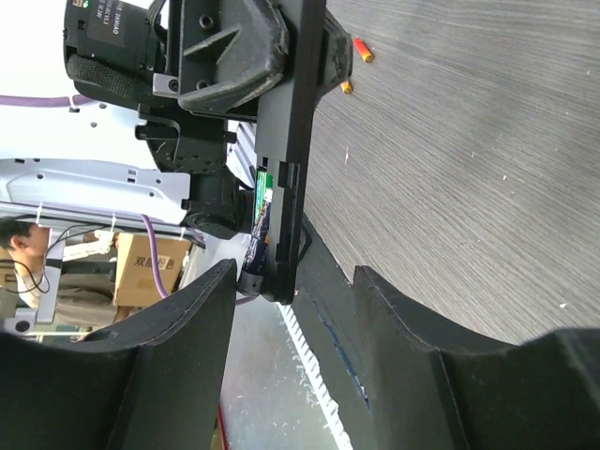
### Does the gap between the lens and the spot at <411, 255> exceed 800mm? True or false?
false

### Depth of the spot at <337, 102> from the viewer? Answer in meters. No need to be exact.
0.46m

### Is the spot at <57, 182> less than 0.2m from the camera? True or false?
false

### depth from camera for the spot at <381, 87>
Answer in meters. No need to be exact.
0.40m

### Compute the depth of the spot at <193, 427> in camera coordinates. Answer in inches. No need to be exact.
4in

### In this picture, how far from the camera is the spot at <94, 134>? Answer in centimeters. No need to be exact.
30cm

